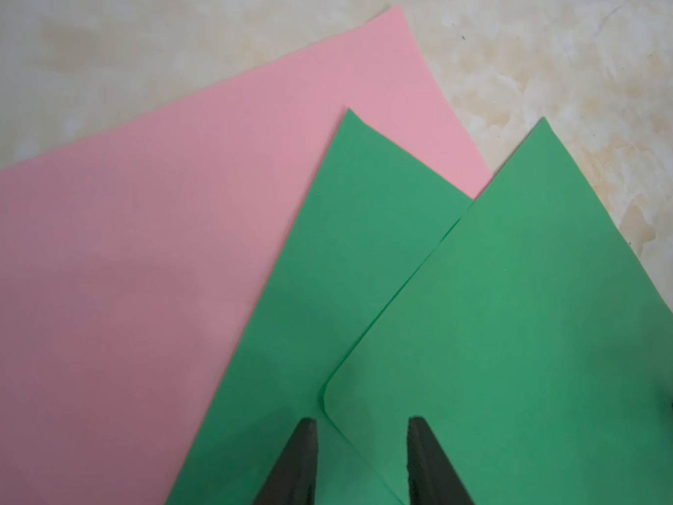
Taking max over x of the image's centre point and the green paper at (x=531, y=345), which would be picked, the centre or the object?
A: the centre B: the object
B
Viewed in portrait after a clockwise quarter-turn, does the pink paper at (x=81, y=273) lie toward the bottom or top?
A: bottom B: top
B
